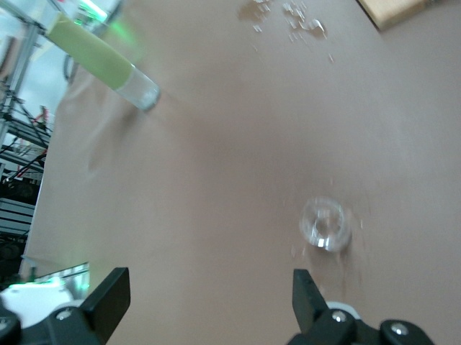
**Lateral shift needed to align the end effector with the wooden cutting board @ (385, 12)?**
9.3 inches right

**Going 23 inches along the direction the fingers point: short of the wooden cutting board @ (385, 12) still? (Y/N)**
N

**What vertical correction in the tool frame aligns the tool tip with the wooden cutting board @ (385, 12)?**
10.5 inches up

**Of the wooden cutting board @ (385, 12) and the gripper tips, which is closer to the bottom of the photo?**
the gripper tips

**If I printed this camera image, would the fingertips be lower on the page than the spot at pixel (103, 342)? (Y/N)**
N

